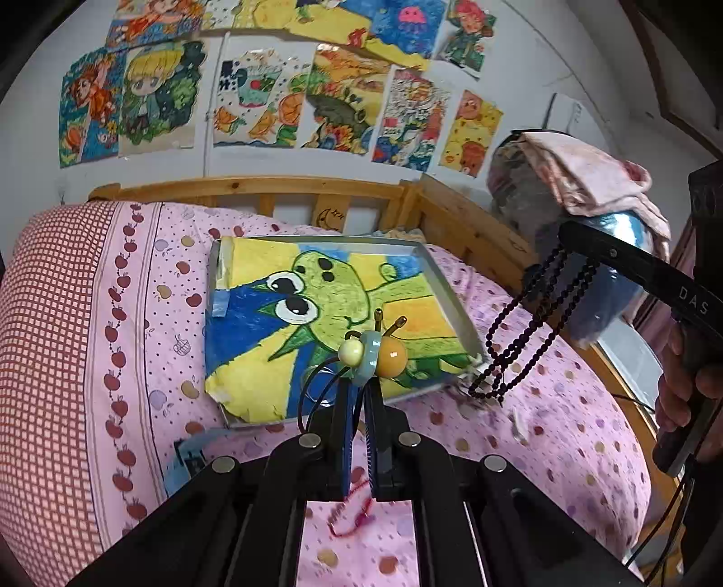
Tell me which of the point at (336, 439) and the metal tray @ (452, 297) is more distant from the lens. Farther: the metal tray @ (452, 297)
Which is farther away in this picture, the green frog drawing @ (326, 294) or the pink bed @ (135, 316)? That's the green frog drawing.
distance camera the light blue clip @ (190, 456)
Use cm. Somewhere near 17.5 centimeters.
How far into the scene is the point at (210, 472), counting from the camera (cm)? It's about 6.1 centimeters away.
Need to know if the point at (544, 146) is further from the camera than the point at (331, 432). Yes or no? yes
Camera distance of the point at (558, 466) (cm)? 23.7 centimeters or so.
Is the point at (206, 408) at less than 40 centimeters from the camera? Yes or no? yes
